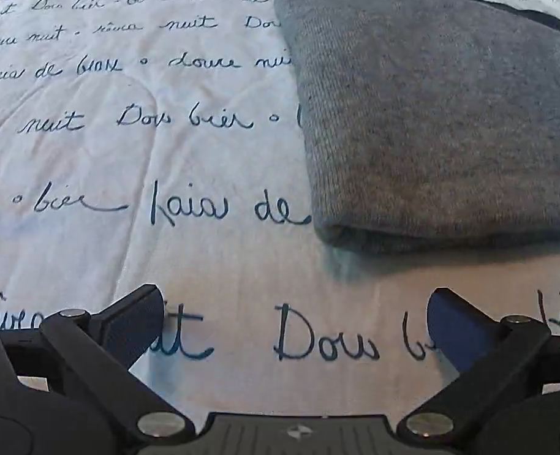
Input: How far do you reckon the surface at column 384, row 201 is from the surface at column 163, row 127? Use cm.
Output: 13.0 centimeters.
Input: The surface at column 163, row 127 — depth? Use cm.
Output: 23.4 centimeters.
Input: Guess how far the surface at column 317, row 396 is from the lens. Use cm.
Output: 13.7 centimeters.
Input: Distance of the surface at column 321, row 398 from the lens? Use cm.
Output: 13.6 centimeters.
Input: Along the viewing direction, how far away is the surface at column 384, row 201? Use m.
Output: 0.162 meters.
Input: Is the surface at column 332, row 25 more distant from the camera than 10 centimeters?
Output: Yes.
